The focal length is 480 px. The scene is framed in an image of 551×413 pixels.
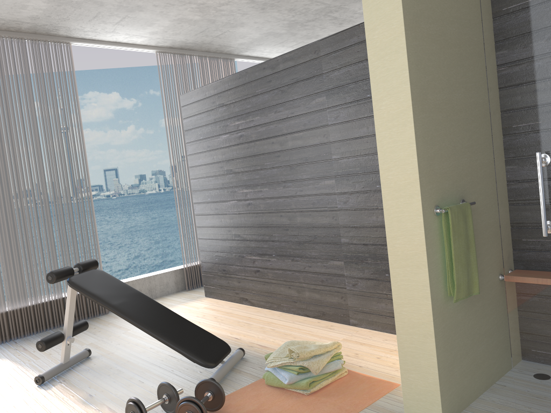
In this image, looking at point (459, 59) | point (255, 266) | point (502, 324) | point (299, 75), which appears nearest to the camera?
point (459, 59)

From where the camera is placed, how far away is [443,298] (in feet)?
7.03

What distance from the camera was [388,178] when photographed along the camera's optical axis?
216 cm

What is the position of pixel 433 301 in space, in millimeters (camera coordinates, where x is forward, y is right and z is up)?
(2089, 694, -416)

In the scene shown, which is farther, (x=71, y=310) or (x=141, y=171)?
(x=141, y=171)

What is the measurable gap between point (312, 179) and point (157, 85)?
31.6 meters

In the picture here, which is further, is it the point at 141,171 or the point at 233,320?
the point at 141,171

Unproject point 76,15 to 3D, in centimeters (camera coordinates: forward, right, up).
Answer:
(412, -172, 165)

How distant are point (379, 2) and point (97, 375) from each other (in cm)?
285

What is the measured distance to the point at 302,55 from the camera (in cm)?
363

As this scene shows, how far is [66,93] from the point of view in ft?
15.3

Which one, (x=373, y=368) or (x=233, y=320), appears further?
(x=233, y=320)

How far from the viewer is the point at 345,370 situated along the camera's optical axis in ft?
9.00

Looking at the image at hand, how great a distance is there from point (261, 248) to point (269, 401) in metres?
1.87

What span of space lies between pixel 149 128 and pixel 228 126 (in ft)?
99.0

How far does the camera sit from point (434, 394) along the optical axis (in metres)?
2.12

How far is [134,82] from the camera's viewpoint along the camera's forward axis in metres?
32.7

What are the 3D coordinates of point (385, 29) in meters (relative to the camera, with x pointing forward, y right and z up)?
(2.07, 0.48, 0.77)

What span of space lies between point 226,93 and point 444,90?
2.54 meters

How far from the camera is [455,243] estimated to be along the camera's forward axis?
210 centimetres

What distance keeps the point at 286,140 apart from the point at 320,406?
6.99 feet

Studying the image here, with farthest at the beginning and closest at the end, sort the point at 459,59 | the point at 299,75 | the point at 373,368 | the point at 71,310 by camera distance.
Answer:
1. the point at 299,75
2. the point at 71,310
3. the point at 373,368
4. the point at 459,59

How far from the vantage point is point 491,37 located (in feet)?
5.82
